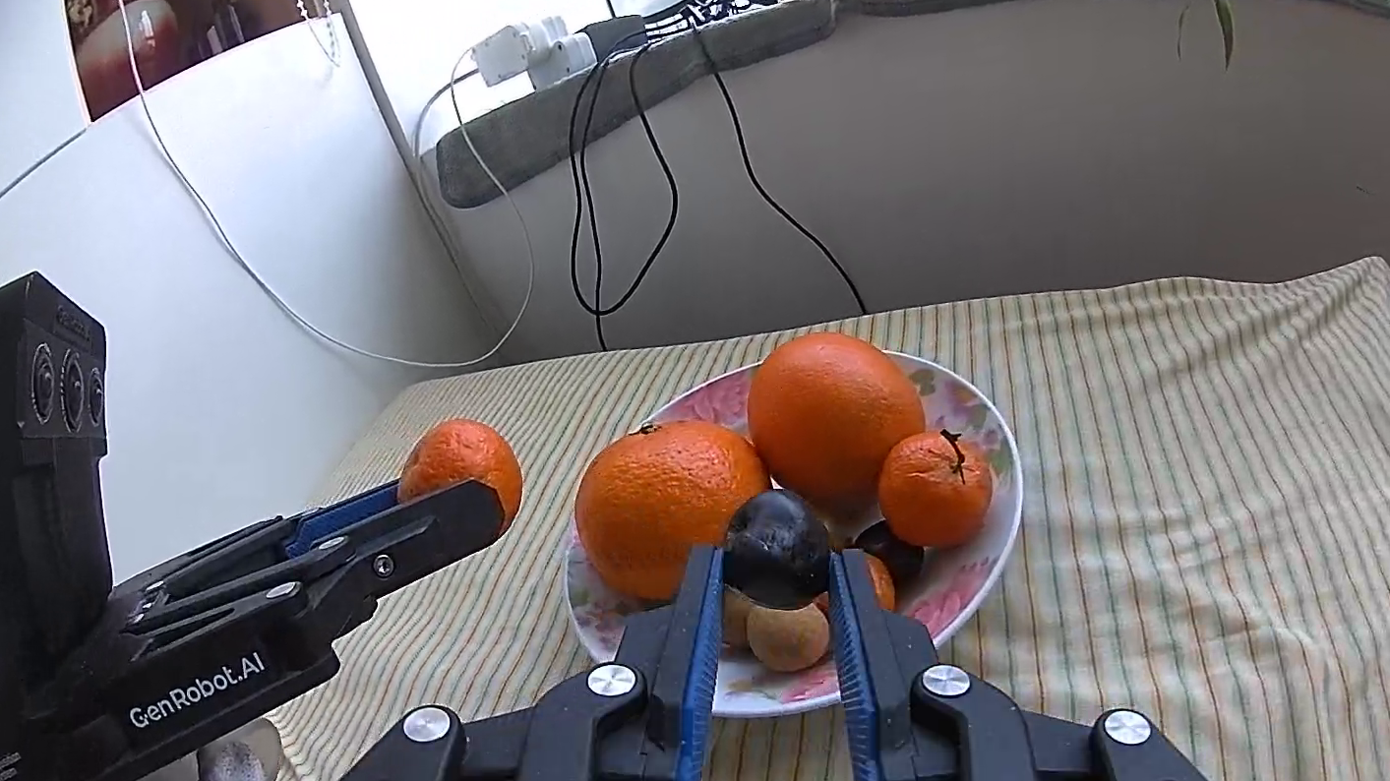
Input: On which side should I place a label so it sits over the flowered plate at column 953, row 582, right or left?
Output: right
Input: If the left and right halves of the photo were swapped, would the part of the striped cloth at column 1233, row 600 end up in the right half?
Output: no
